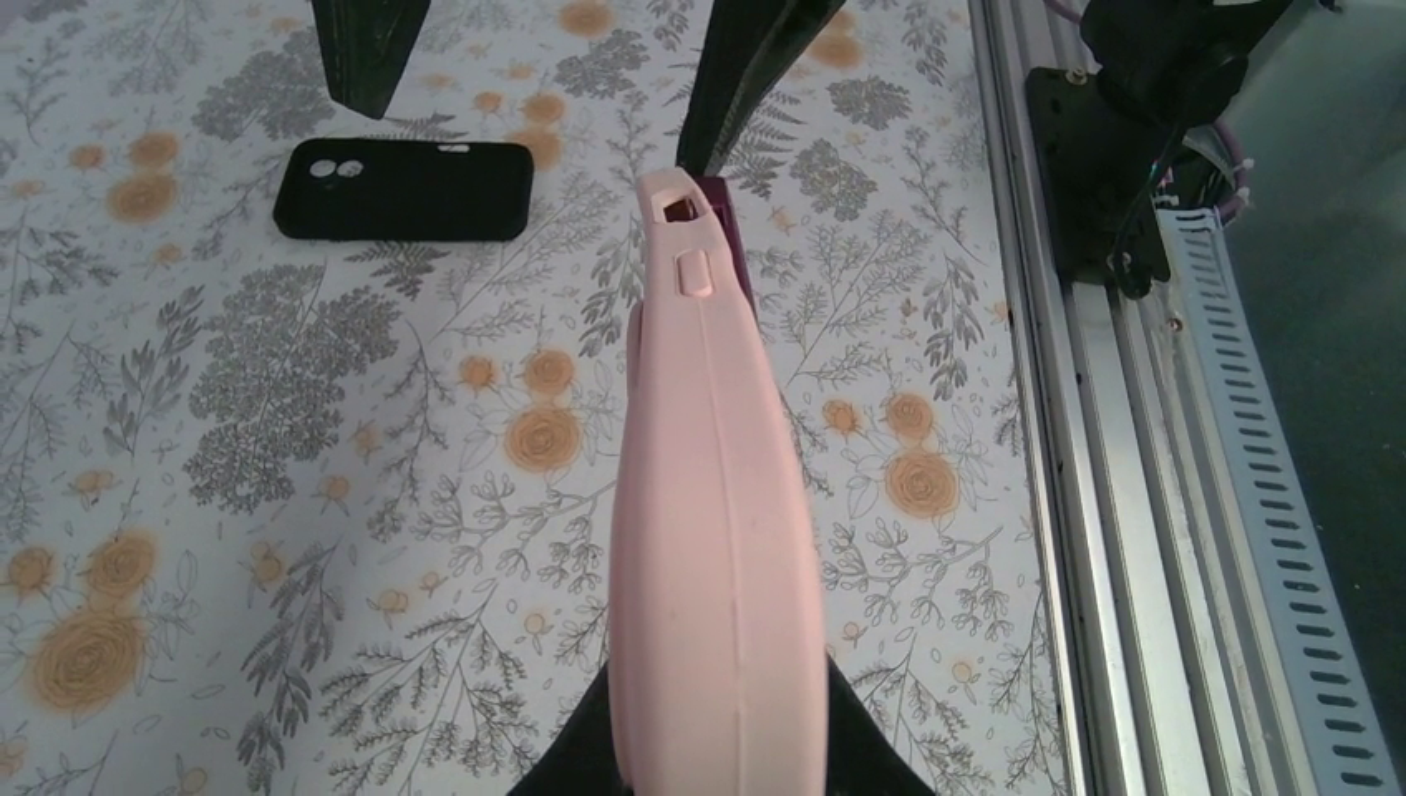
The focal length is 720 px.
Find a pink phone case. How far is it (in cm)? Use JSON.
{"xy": [715, 499], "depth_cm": 6.7}
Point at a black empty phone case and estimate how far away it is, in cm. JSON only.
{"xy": [408, 188], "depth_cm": 45.2}
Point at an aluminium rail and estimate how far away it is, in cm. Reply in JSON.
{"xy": [1128, 499], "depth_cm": 38.5}
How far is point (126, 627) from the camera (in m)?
0.32
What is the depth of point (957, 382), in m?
0.42
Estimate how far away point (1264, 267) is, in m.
0.47
